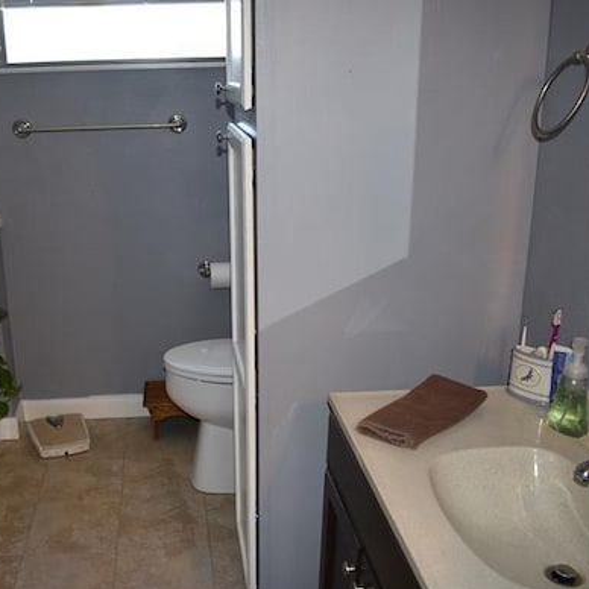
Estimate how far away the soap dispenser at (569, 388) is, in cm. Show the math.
Opposite edges: (576, 337), (574, 437)
True size across the line of sight: about 18.5 cm
Size in pixels = sqrt((576 - 574)^2 + (437 - 337)^2) = 100 px
Focal length: about 710 px
Depth = focal length * true size / size in pixels = 710 * 18.5 / 100 = 131.3 cm
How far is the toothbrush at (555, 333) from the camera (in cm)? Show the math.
Opposite edges: (559, 308), (549, 358)
True size across the line of sight: about 9.9 cm
Size in pixels = sqrt((559 - 549)^2 + (358 - 308)^2) = 51 px
Depth = focal length * true size / size in pixels = 710 * 9.9 / 51 = 137.8 cm
